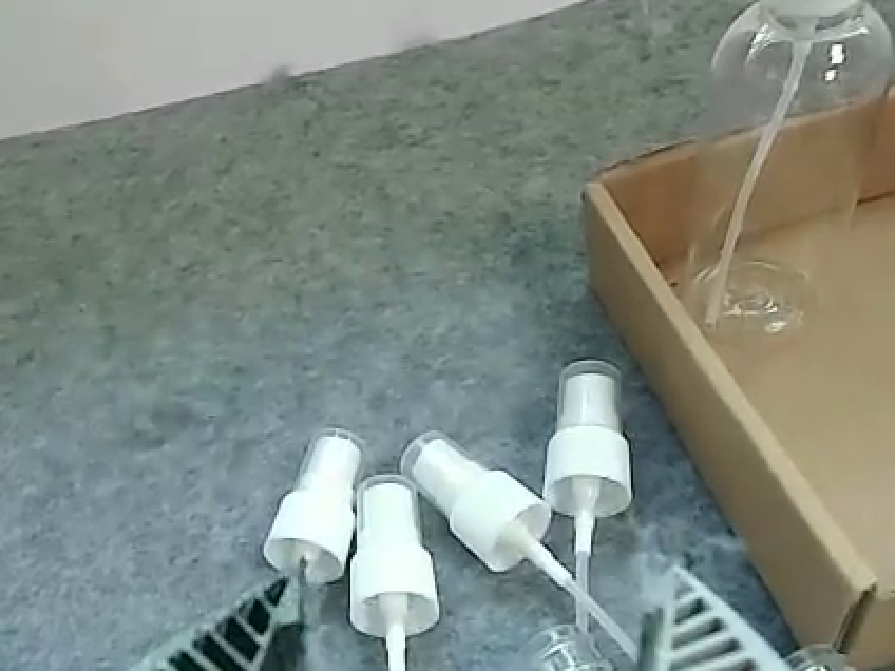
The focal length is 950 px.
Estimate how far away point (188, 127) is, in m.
0.429
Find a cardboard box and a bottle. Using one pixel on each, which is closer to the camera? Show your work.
Cardboard box: pixel (847, 444), depth ≈ 25.9 cm
Bottle: pixel (809, 53), depth ≈ 22.2 cm
Comparison: 22.2 < 25.9
Closer: bottle
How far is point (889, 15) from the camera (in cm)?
37.3
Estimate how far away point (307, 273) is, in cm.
35.1
